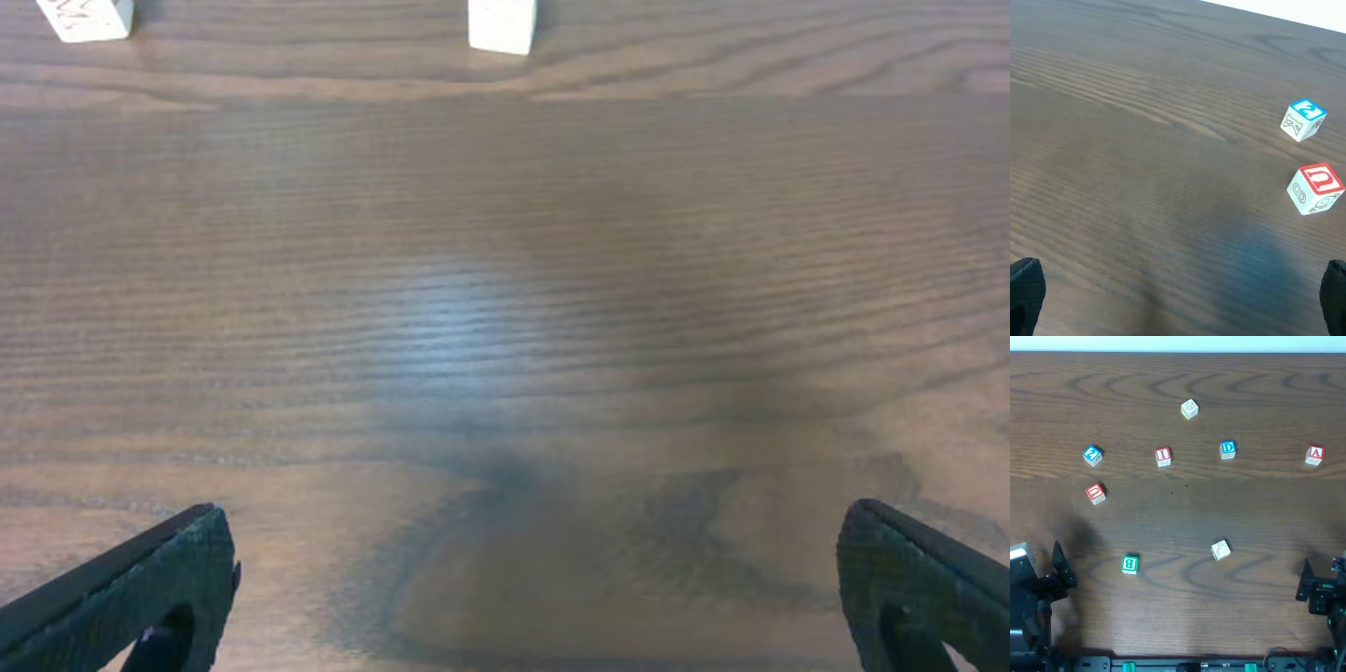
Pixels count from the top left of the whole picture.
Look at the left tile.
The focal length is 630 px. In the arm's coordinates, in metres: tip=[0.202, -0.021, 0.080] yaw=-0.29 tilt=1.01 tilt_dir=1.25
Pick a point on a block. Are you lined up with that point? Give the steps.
Block: pixel (502, 13)
Where the gripper would land if lowered straight down: (509, 633)
Gap right in the picture: about -0.010 m
Gap up in the picture: about 0.257 m
Picture right, in the arm's axes = (cos(yaw), sin(yaw)) = (cos(-0.29), sin(-0.29)) = (0.958, -0.286)
Picture up, in the arm's axes = (-sin(yaw), cos(yaw)) = (0.286, 0.958)
Move = gap right * picture right + gap up * picture up = -0.010 * (0.958, -0.286) + 0.257 * (0.286, 0.958) = (0.064, 0.249) m
Target = tip + move = (0.202, -0.021) + (0.064, 0.249) = (0.266, 0.228) m
Length of the move = sqrt(0.064^2 + 0.249^2) = 0.257 m
Lined up (within 0.02 m)? 0.257 >= 0.02, so no
